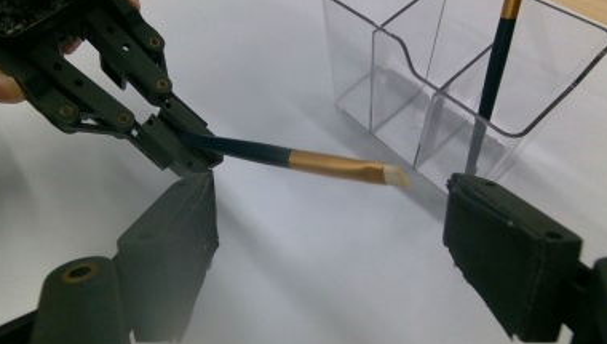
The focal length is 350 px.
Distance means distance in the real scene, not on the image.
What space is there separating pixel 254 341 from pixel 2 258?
0.210m

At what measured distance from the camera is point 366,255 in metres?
0.220

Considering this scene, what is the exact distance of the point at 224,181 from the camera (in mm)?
261

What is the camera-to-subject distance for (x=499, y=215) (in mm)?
75

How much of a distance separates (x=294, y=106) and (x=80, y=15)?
0.518ft

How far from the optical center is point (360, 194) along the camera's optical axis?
239 millimetres

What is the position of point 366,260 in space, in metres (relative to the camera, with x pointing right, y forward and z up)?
(0.040, 0.219, -0.055)

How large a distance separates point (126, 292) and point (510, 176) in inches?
9.32

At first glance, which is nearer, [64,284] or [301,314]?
[64,284]

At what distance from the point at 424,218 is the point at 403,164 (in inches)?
1.64

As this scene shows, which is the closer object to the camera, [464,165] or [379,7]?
[464,165]

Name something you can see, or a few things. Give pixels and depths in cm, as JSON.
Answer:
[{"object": "brush", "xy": [299, 157], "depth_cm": 12.1}, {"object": "box", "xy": [452, 117], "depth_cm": 16.9}]

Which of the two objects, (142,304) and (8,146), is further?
(8,146)

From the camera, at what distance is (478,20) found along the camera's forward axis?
0.196 m

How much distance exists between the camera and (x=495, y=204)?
77mm

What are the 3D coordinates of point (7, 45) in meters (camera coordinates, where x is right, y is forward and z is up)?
(-0.121, 0.140, 0.052)

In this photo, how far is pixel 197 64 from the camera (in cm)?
32.2

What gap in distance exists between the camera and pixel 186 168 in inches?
6.78
